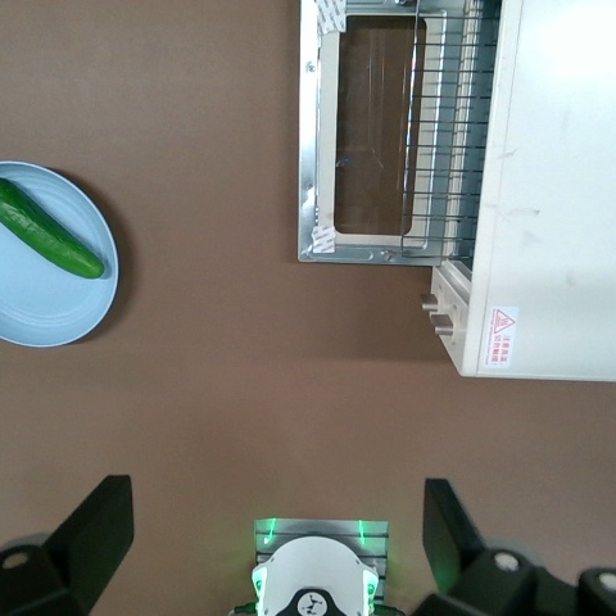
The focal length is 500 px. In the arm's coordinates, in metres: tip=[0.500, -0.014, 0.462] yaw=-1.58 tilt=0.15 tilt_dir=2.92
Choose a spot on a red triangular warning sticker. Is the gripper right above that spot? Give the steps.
Red triangular warning sticker: at (506, 321)
Spot straight below the gripper: (323, 252)
Error right in the picture ≈ 0.154 m
Error up in the picture ≈ -0.031 m
Picture right, in the arm's axes = (cos(yaw), sin(yaw)) = (cos(-1.58), sin(-1.58)) = (-0.009, -1.000)
Picture up, in the arm's axes = (-sin(yaw), cos(yaw)) = (1.000, -0.009)
Move = error right × picture right + error up × picture up = 0.154 × (-0.009, -1.000) + (-0.031) × (1.000, -0.009) = (-0.032, -0.154) m
Goal = tip + move = (0.500, -0.014) + (-0.032, -0.154) = (0.468, -0.168) m
Length of the move = √((-0.032)² + (-0.154)²) = 0.157 m
Lined up (within 0.02 m)? 0.157 ≥ 0.02, so no
